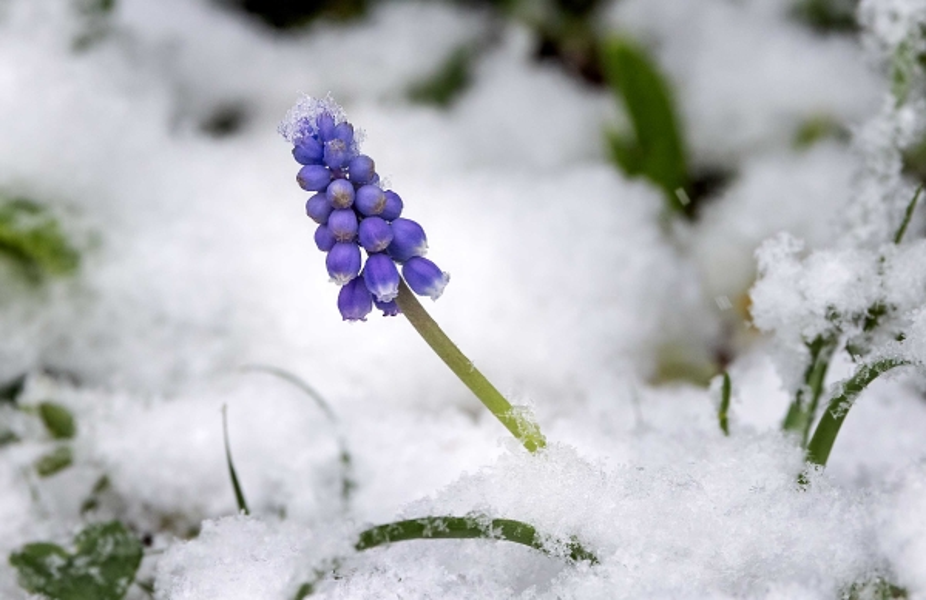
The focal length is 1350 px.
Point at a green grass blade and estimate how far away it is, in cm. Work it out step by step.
Location: (466, 532)
Edge pixels: (361, 532), (596, 557)
Size in the image = √((596 - 361)² + (557 - 532)²) = 236 px
Physical size ≈ 3.2 cm
Depth = focal length · physical size / size in the image = 1350 · 3.2 / 236 = 18.3 cm
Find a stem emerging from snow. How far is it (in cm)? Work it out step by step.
Location: (468, 372)
Edge pixels: (398, 284), (539, 448)
Size in the image = √((539 - 398)² + (448 - 284)²) = 216 px
Physical size ≈ 2.9 cm
Depth = focal length · physical size / size in the image = 1350 · 2.9 / 216 = 18.1 cm
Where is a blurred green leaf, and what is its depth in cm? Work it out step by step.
Location: (645, 121)
Edge pixels: (619, 37), (675, 210)
Size in the image = √((675 - 619)² + (210 - 37)²) = 182 px
Physical size ≈ 4.2 cm
Depth = focal length · physical size / size in the image = 1350 · 4.2 / 182 = 31.2 cm
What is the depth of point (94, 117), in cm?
33.2
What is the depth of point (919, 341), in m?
0.185
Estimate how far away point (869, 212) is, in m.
0.235
